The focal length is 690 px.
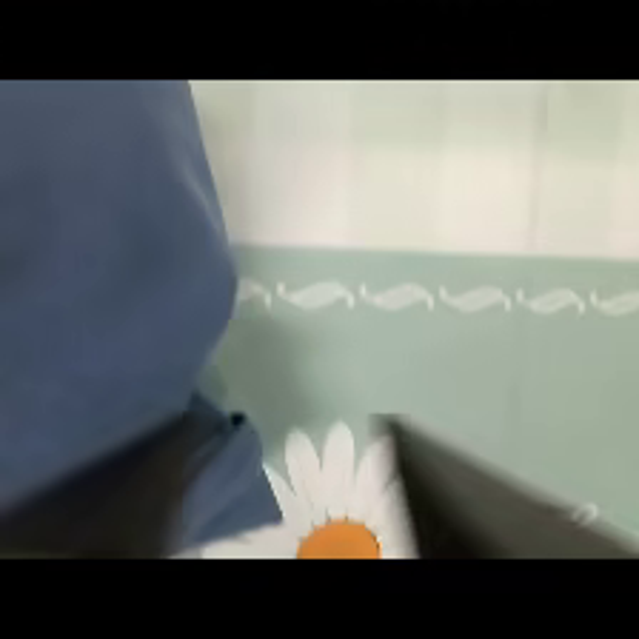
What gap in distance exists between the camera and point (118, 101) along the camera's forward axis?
24.9 cm

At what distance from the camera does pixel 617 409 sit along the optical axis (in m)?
0.310

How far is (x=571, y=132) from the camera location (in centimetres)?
28.7

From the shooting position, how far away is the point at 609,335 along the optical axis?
0.999 ft

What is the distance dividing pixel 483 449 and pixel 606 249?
0.335ft

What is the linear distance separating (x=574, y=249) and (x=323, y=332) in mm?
115

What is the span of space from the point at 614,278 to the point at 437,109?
0.356 feet

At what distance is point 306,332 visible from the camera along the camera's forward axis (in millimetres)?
282

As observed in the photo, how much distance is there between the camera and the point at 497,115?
28.1 cm

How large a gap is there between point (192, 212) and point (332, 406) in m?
0.099

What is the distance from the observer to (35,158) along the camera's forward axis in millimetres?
247

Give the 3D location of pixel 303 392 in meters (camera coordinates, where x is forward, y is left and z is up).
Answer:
(0.286, -0.002, -0.026)

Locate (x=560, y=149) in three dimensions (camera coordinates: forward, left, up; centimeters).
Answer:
(28.8, -11.0, 7.6)

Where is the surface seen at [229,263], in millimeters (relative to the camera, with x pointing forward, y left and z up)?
(268, 27, 26)

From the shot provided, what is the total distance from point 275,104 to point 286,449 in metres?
0.140

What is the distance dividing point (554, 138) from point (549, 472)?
14.6 cm

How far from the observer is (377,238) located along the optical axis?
0.922 ft

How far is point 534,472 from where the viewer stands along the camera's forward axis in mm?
308
